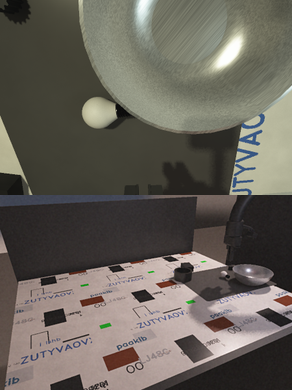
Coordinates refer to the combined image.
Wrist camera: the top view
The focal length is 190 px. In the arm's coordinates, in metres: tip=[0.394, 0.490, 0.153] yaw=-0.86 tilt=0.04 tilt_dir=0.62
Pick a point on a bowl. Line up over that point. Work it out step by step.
Bowl: at (200, 27)
Going straight down, the gripper lands at: (142, 123)
Error right in the image ≈ 0.062 m
Error up in the image ≈ 0.109 m
Image right, in the arm's axes = (cos(yaw), sin(yaw)) = (cos(-0.86), sin(-0.86)) = (0.652, -0.758)
Image up, in the arm's axes = (-sin(yaw), cos(yaw)) = (0.758, 0.652)
Move = error right × image right + error up × image up = 0.062 × (0.652, -0.758) + 0.109 × (0.758, 0.652) = (0.123, 0.024) m
Target = tip + move = (0.394, 0.490) + (0.123, 0.024) = (0.517, 0.514) m
Distance to move = √(0.123² + 0.024²) = 0.125 m
Lined up to begin with (within 0.02 m)? 0.125 ≥ 0.02, so no
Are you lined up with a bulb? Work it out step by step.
Bulb: at (102, 112)
Going straight down, the gripper lands at: (142, 123)
Error right in the image ≈ -0.043 m
Error up in the image ≈ 0.029 m
Image right, in the arm's axes = (cos(yaw), sin(yaw)) = (cos(-0.86), sin(-0.86)) = (0.652, -0.758)
Image up, in the arm's axes = (-sin(yaw), cos(yaw)) = (0.758, 0.652)
Move = error right × image right + error up × image up = -0.043 × (0.652, -0.758) + 0.029 × (0.758, 0.652) = (-0.006, 0.052) m
Target = tip + move = (0.394, 0.490) + (-0.006, 0.052) = (0.388, 0.542) m
Distance to move = √((-0.006)² + 0.052²) = 0.052 m
Lined up (within 0.02 m)? 0.052 ≥ 0.02, so no
